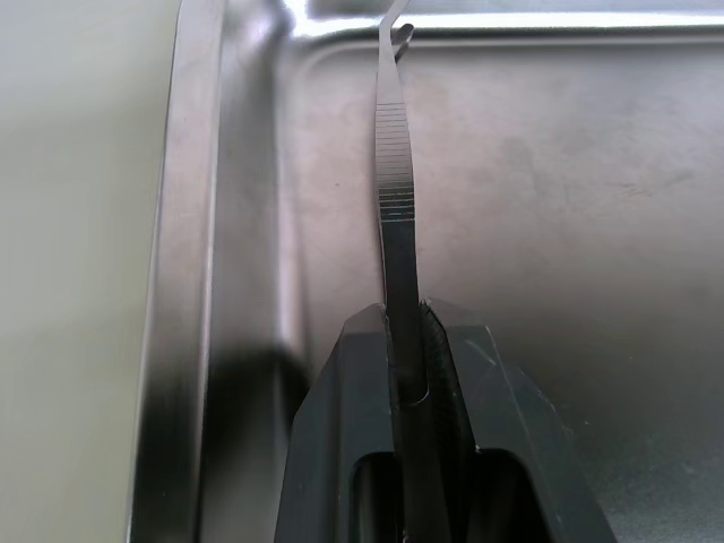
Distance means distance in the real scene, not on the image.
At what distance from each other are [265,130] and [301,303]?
5.0 cm

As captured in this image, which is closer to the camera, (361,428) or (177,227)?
(361,428)

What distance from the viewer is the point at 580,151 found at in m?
0.13

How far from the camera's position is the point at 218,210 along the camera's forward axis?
9.0 centimetres

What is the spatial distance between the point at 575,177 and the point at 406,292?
69 mm

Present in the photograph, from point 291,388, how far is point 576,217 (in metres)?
0.09

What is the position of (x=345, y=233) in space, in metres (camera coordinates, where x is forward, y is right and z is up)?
(0.117, -0.004, 0.010)

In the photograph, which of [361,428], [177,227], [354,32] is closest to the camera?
[361,428]

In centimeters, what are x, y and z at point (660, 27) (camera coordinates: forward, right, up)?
(14.4, 9.8, 8.0)

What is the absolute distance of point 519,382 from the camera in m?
0.07

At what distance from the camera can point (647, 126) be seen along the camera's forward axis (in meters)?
0.14

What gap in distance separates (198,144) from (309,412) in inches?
2.46

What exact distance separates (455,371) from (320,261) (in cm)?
5.2

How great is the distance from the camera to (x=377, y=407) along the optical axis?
0.06m

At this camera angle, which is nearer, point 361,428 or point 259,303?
point 361,428

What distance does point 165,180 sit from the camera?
9.1 cm

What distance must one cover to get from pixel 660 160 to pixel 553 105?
3.5cm

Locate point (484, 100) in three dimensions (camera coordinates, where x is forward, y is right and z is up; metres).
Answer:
(0.135, 0.037, 0.052)

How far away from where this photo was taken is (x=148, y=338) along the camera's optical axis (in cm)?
7.4

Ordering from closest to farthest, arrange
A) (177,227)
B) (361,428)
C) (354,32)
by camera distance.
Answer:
(361,428)
(177,227)
(354,32)

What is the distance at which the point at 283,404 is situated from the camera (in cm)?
9.3

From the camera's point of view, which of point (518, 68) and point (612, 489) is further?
point (518, 68)

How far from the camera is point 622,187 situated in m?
0.13
